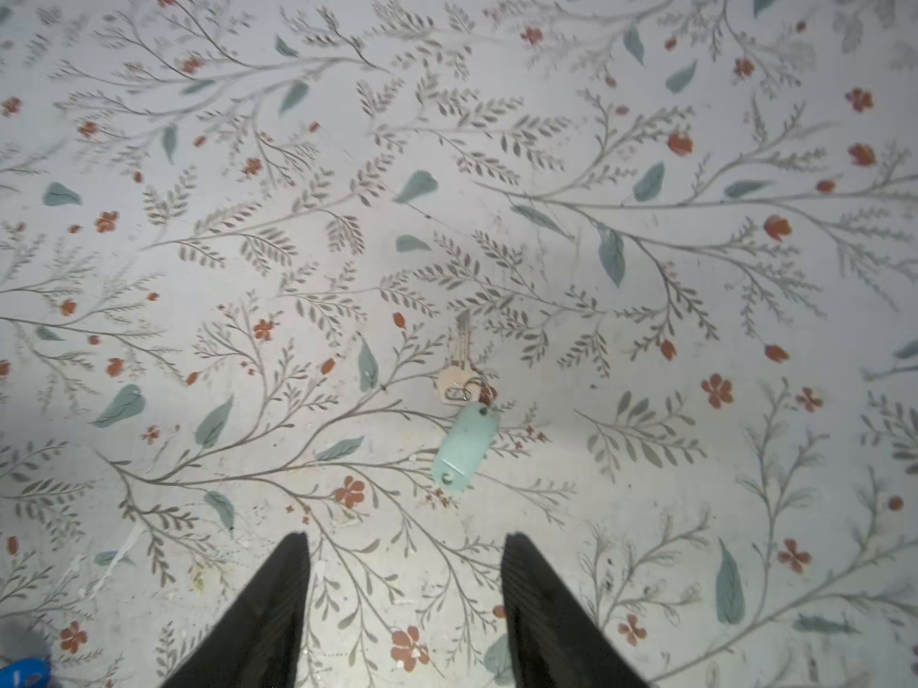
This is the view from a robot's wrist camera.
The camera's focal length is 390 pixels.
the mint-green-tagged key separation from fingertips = 12.3 cm
